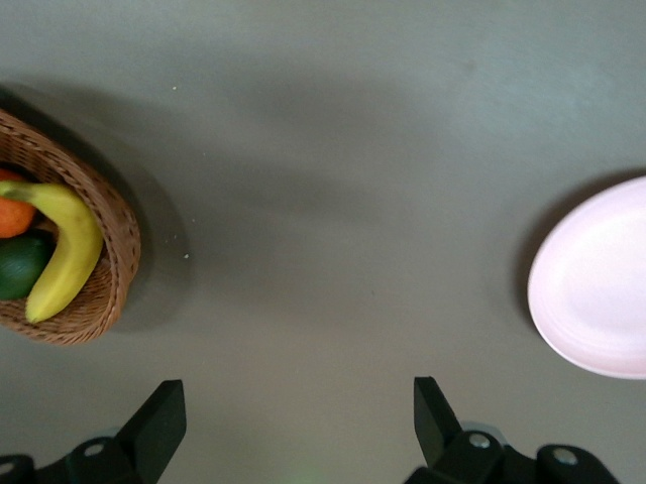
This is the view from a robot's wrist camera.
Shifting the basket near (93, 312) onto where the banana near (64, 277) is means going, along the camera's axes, 11 millimeters to the left, 42 millimeters up and 34 millimeters back.
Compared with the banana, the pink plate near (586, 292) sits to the right in the photo.
